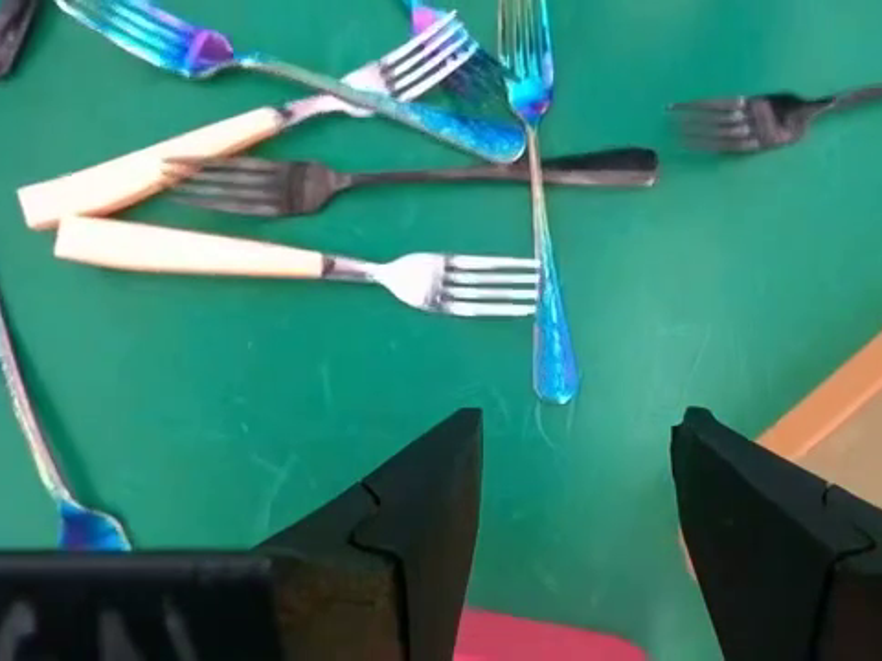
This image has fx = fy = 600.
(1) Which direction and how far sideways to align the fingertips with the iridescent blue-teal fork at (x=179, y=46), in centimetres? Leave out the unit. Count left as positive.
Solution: +16.6
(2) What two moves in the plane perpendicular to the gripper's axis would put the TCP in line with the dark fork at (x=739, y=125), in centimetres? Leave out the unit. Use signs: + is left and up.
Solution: -8.7, +4.9
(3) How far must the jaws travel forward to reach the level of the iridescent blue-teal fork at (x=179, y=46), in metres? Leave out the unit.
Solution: 0.200
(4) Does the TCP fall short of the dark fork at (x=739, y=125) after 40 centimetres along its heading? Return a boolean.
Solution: False
